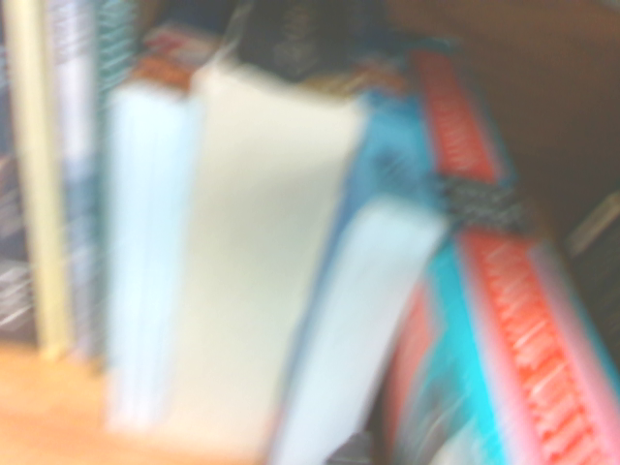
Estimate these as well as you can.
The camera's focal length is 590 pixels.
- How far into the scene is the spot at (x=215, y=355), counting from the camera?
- In camera coordinates, the spot at (x=215, y=355) has a depth of 15.5 centimeters.
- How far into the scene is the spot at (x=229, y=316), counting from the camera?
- In camera coordinates, the spot at (x=229, y=316) has a depth of 14.8 centimeters.
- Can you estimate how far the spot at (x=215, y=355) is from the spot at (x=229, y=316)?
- A straight line from the spot at (x=229, y=316) to the spot at (x=215, y=355) would be 1.5 centimeters long.
